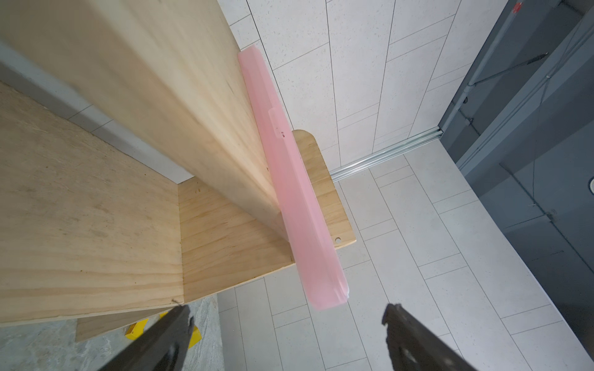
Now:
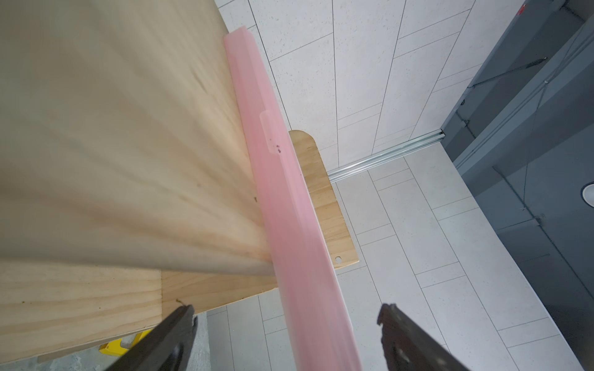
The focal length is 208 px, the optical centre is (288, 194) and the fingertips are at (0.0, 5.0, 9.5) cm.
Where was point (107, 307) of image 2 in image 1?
[141, 282]
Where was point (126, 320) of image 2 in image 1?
[156, 296]
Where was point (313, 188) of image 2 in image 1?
[314, 179]
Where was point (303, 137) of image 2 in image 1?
[304, 135]
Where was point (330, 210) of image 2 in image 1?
[330, 198]
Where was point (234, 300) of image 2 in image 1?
[246, 279]
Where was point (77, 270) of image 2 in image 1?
[117, 250]
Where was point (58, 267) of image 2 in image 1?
[103, 246]
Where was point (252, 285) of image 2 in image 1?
[262, 265]
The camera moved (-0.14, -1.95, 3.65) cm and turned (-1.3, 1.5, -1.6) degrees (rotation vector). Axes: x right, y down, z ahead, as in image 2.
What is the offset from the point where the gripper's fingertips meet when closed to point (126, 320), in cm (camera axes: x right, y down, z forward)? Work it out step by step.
Same point in image 1: (156, 296)
Lens distortion: small
With the camera's turn undone = (156, 296) rotated by (1.3, -1.5, 1.6) degrees = (147, 288)
Disparity in y = 288 - 320 = -32 px
Pixels from centre = 288 - 194 = 94 px
Depth = (focal length * move down - pixels from centre * move ahead) / disparity = (208 * (-1.95) - 94 * 3.65) / (-32) = (-405.6 - 343.1) / (-32) = -748.7 / (-32) = 23.4 cm
Right of the camera ≈ -18.2 cm
Down from the camera ≈ 13.3 cm
Offset = (right, down, depth) - fingertips = (-18.2, 13.3, 23.4) - (0.0, 5.0, 9.5) = (-18.2, 8.3, 13.9) cm
Would the fingertips close on that exact spot? no
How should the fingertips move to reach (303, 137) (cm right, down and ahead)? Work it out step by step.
Same point in image 1: (304, 135)
Lens distortion: small
With the camera's turn undone = (304, 135) rotated by (1.3, -1.5, 1.6) degrees = (300, 130)
Disparity in y = 130 - 137 = -7 px, too small to triangulate
Depth by eye ≈ 30.5 cm
Right of the camera ≈ 2.1 cm
Down from the camera ≈ -7.9 cm
Offset = (right, down, depth) - fingertips = (2.1, -7.9, 30.5) - (0.0, 5.0, 9.5) = (2.1, -12.9, 21.0) cm
Would the fingertips close on that exact spot? no
